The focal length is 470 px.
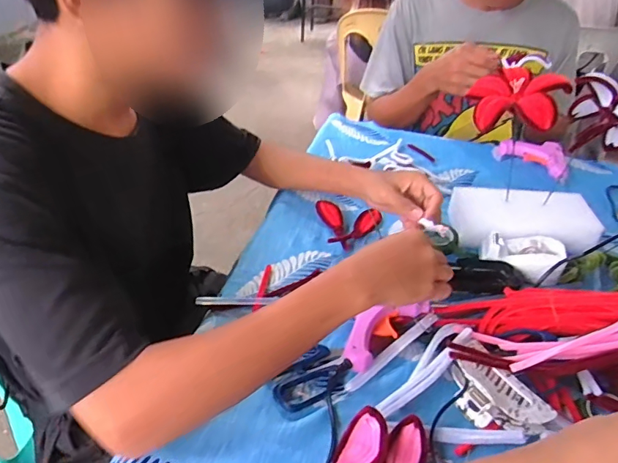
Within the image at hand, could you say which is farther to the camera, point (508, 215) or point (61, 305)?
point (508, 215)

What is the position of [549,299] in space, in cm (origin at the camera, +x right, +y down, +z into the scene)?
(26.5, 7.5, 51.4)

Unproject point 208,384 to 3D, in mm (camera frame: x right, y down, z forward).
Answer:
(-85, 130, 395)

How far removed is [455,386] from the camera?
47.5cm

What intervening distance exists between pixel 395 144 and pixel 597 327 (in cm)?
49.9

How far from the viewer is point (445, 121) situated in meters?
1.11

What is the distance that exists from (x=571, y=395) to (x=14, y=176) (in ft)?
1.85

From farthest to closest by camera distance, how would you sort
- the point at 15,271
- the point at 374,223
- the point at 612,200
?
1. the point at 612,200
2. the point at 374,223
3. the point at 15,271

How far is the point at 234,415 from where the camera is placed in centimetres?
44.4

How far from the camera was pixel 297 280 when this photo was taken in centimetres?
59.8

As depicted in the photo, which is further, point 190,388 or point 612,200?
point 612,200

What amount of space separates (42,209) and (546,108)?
51.4 centimetres

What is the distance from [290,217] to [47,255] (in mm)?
363

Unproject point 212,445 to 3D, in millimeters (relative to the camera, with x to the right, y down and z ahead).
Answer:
(-87, 192, 419)

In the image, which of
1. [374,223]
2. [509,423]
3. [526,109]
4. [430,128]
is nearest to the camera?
[509,423]

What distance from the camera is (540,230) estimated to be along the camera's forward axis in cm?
67.6

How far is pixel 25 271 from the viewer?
15.27 inches

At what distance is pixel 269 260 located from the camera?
0.62 m

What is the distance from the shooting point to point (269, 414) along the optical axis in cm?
44.6

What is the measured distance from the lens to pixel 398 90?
1055 mm

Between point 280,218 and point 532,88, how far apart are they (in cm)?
37.1

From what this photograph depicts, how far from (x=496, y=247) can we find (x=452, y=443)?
0.28 metres

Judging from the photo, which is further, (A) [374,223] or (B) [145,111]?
(A) [374,223]
